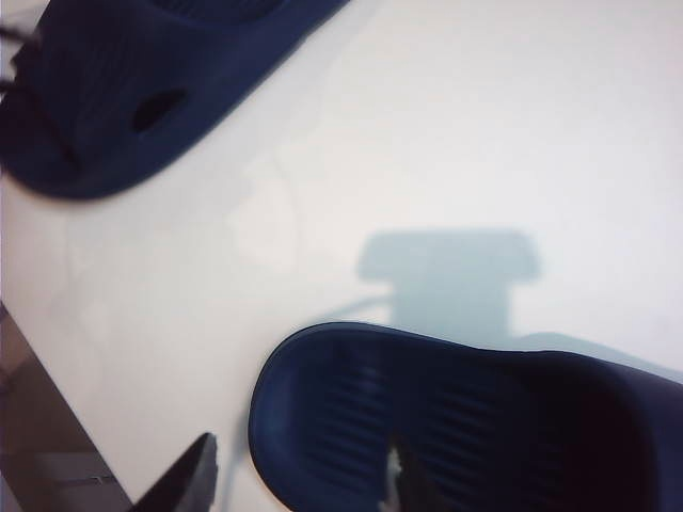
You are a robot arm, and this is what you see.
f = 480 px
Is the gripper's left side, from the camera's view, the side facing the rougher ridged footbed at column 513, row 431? no
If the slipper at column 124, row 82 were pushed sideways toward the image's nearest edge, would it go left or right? left
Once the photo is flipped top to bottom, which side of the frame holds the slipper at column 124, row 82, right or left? left
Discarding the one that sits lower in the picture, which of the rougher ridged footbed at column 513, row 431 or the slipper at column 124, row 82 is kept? the slipper
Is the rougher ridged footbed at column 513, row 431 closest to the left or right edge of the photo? right
